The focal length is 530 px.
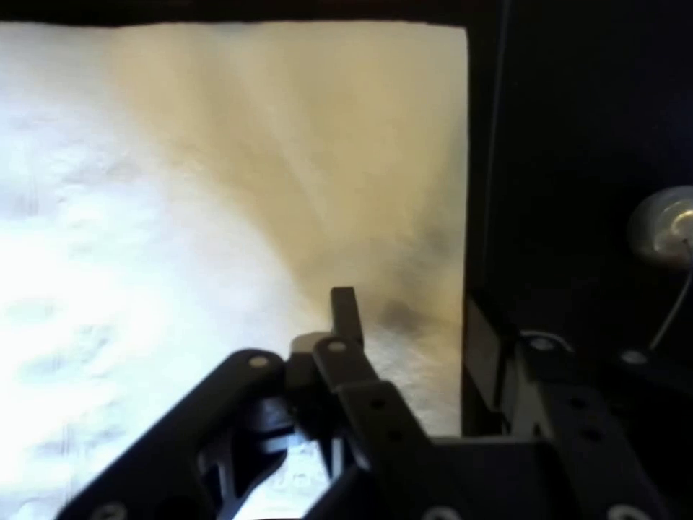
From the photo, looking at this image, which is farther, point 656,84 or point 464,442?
point 656,84

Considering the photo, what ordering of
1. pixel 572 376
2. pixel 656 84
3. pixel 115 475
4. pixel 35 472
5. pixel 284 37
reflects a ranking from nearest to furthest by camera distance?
1. pixel 115 475
2. pixel 572 376
3. pixel 284 37
4. pixel 35 472
5. pixel 656 84

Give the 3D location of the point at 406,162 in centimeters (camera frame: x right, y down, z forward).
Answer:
(1.8, -3.0, 16.5)

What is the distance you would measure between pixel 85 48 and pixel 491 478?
0.157 metres

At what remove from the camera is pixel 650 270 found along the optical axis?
0.278 metres

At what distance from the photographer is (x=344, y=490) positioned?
0.086 metres

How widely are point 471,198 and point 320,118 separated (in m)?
0.090

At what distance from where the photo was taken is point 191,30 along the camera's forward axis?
0.155m

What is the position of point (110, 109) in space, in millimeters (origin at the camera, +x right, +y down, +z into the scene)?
(-72, -46, 158)

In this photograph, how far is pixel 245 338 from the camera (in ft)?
0.582

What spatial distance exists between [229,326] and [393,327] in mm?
54

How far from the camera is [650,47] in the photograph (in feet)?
0.821

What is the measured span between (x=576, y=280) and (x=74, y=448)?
0.239 m

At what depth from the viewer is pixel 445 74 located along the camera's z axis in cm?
16.3

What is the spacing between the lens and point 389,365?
0.178 metres

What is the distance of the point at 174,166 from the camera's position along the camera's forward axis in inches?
6.45

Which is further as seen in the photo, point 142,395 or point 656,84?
point 656,84

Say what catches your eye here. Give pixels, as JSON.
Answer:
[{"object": "thin wire", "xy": [683, 293]}]
